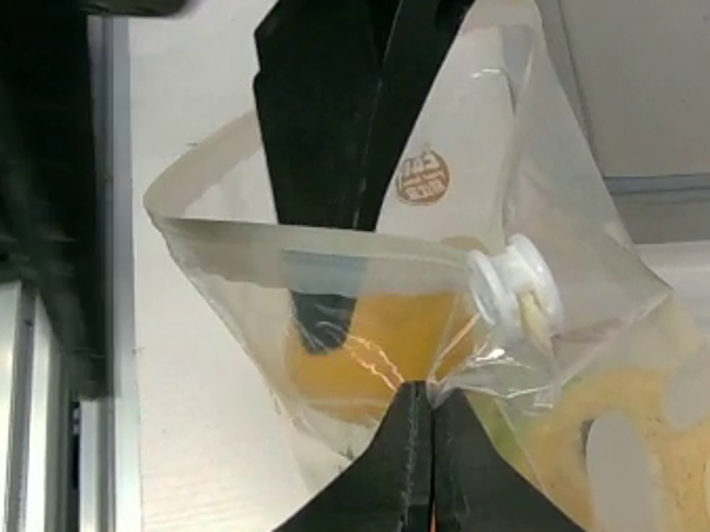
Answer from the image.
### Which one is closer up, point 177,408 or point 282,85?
Point 282,85

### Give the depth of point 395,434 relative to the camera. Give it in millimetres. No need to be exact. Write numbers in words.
One hundred sixteen millimetres

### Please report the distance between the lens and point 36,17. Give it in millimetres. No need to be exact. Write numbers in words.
One hundred eighteen millimetres

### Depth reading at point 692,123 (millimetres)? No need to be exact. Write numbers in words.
Four hundred eighty-eight millimetres

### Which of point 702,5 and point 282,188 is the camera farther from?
Point 702,5

